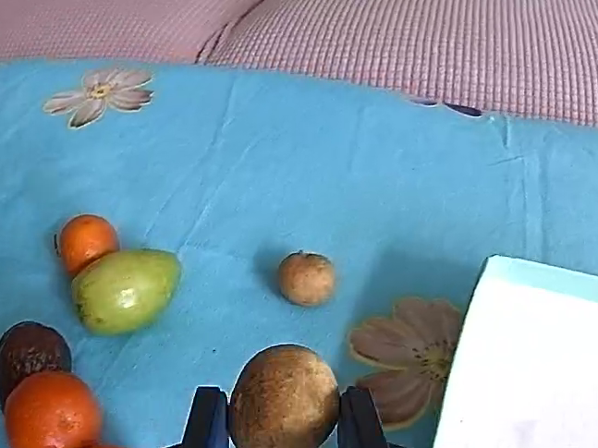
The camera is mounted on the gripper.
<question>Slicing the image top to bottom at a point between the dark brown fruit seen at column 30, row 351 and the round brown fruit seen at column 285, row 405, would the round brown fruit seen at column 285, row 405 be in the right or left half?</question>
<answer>right</answer>
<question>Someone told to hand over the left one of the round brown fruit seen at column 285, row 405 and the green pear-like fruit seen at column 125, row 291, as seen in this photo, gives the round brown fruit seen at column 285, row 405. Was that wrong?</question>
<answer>yes</answer>
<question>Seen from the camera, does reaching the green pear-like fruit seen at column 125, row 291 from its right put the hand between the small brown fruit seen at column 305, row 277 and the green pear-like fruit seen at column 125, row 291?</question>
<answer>yes</answer>
